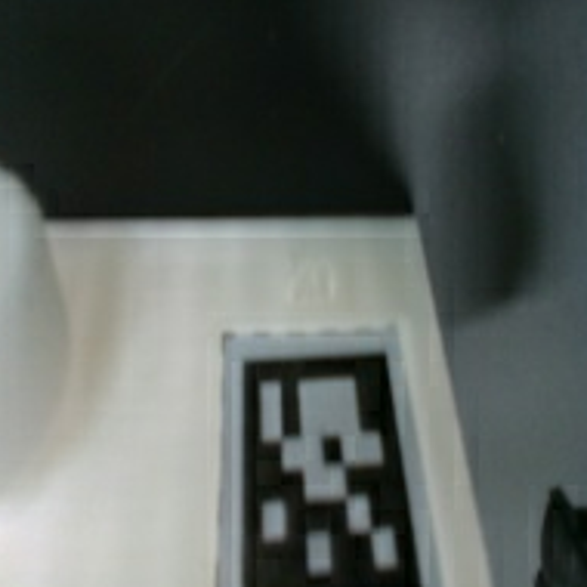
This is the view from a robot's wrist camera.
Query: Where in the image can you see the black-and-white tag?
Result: (325, 468)
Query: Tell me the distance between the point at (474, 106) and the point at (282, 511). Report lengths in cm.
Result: 4.3 cm
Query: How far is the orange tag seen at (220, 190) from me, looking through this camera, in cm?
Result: I'd need a view that shows the orange tag, and this one doesn't.
